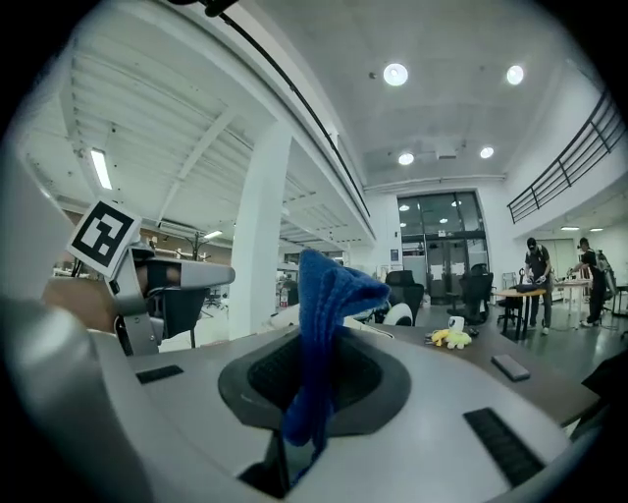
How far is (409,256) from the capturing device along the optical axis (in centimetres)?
521.0

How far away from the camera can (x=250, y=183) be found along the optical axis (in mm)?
1000

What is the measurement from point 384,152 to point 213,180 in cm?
576.8

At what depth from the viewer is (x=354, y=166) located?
16.023 feet

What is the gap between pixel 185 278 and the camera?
0.398ft

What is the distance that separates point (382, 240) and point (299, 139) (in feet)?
16.809

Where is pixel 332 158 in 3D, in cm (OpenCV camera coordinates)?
(19.7, -130.3, 186.4)

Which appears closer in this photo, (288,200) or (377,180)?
(288,200)

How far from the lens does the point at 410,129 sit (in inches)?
140.80

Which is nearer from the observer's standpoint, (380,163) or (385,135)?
(385,135)

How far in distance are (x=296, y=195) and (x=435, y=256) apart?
212.81 inches

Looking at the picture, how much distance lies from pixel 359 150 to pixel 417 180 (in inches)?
99.05

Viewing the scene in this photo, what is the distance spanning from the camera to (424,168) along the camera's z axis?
464.3 cm

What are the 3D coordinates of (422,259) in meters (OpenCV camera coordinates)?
(3.981, 0.306, 4.961)

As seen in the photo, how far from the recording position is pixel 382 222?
5701mm

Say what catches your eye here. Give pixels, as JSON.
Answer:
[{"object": "blue cloth", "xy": [324, 324]}]

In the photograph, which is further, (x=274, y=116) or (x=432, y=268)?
(x=432, y=268)

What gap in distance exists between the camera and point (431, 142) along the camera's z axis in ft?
11.762
